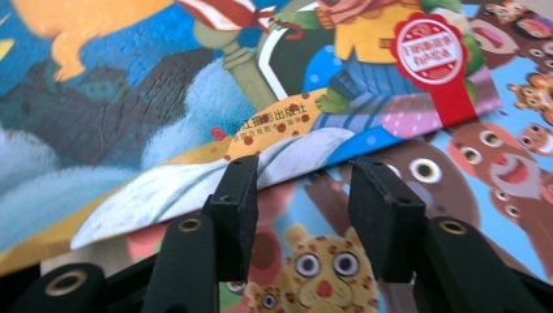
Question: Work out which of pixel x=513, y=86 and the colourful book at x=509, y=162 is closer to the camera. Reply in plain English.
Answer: The colourful book at x=509, y=162 is closer to the camera.

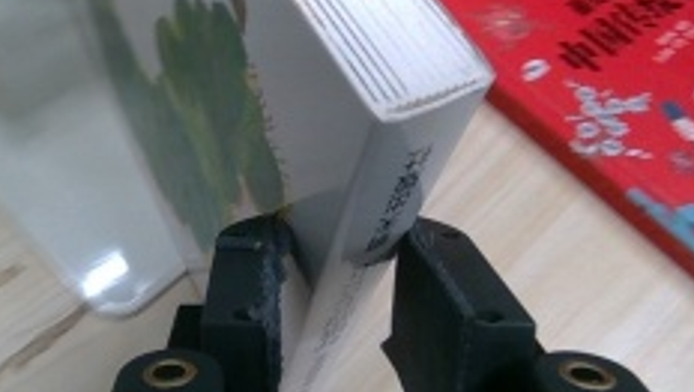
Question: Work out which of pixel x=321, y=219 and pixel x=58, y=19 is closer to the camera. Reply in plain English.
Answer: Pixel x=321, y=219 is closer to the camera.

